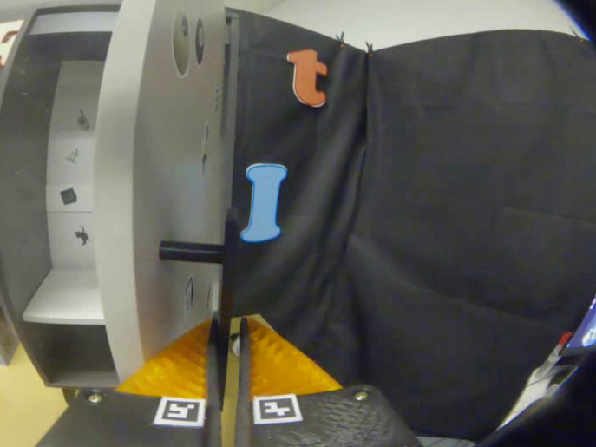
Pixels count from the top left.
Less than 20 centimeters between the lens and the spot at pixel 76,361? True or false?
false
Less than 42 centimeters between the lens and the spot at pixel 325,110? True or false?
false
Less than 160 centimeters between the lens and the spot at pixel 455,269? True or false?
true
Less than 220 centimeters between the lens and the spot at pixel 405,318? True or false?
true
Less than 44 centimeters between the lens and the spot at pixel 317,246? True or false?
false
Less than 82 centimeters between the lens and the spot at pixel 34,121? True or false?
true
